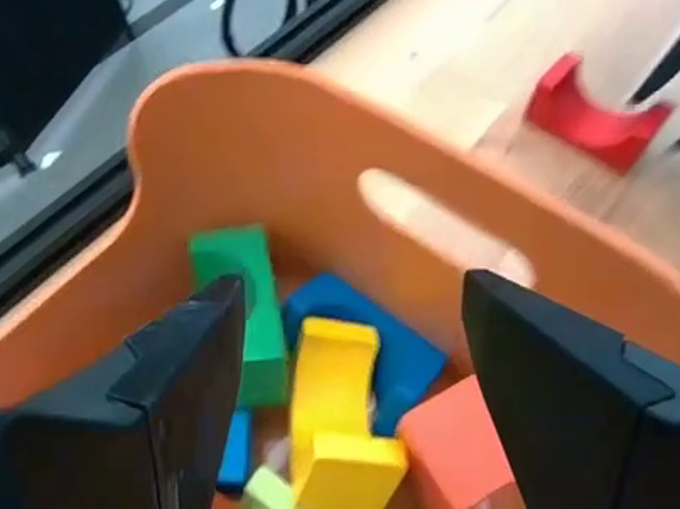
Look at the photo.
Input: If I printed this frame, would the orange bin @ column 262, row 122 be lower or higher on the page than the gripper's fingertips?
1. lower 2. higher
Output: 2
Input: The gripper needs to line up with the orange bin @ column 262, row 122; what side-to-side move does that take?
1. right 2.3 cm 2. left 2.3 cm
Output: 2
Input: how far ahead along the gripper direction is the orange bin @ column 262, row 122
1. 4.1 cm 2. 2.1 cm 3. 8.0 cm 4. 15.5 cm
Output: 3
